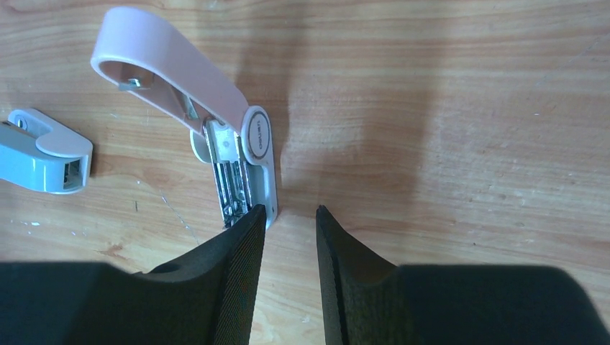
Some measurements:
Q: Camera distance of the point at (503, 56) (m)?
A: 0.111m
Q: Identify whichever of the point at (213, 246) and the point at (448, 69) lies farther from the camera.
A: The point at (448, 69)
Q: Give me the depth of the point at (485, 233). Use m.
A: 0.132m
Q: Between the point at (388, 29) and the point at (240, 129), what's the distance (m)?
A: 0.070m
